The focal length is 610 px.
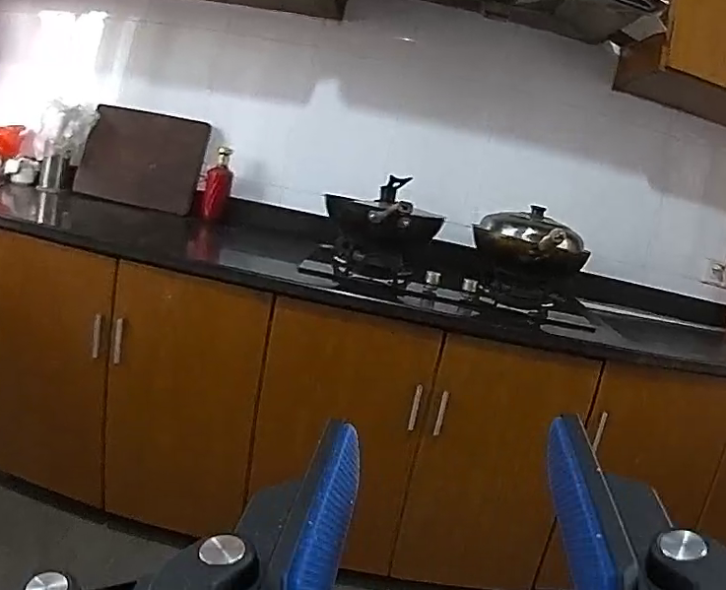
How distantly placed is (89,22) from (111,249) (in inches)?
39.28

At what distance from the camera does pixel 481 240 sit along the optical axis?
1521 mm

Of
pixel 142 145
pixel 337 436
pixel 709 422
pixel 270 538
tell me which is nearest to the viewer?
pixel 270 538

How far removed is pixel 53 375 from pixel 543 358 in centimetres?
116.0

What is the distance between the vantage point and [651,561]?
7.1cm

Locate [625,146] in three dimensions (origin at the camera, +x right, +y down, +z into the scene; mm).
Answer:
(811, -469, 1739)

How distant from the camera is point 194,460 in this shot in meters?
1.368

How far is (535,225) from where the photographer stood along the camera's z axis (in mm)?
1456

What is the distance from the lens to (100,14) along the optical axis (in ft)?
5.745

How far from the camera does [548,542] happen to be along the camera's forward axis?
4.528ft

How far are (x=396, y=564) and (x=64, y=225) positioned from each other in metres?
1.154

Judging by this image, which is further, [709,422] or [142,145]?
[142,145]

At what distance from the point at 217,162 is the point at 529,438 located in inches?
47.14

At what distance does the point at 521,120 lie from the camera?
174.5 centimetres

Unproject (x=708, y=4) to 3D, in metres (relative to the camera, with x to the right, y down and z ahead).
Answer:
(0.909, -0.795, 1.315)

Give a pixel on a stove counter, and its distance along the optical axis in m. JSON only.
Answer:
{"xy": [449, 280], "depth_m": 1.502}

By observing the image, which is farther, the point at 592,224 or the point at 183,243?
the point at 592,224

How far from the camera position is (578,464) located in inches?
3.80
